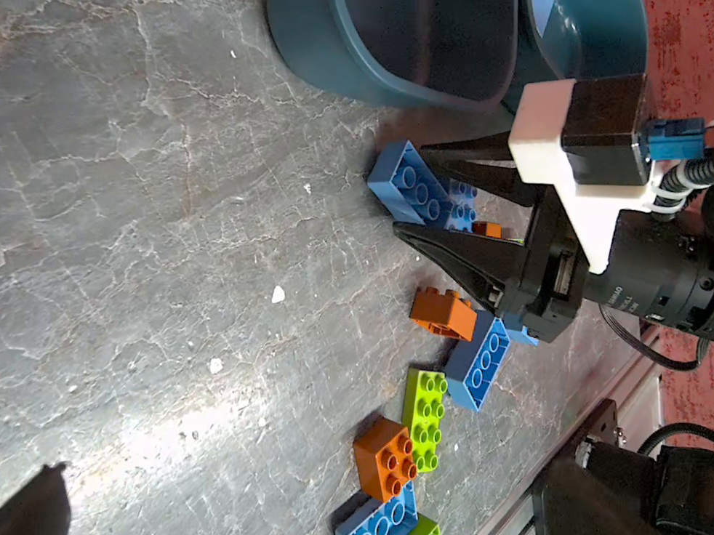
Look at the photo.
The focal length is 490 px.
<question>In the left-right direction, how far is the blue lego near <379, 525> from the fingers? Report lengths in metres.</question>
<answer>Estimate: 0.048m to the right.</answer>
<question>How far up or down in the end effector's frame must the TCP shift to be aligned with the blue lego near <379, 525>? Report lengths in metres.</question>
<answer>The gripper should go 0.222m down.</answer>
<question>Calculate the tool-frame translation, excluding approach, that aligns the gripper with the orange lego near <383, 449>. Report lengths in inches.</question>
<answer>Shift 1.9in to the right and 6.6in down.</answer>
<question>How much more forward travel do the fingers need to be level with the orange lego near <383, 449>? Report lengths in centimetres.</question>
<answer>14.6cm forward.</answer>
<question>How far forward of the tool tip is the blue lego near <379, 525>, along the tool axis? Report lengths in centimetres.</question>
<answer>About 13.6cm, forward only.</answer>
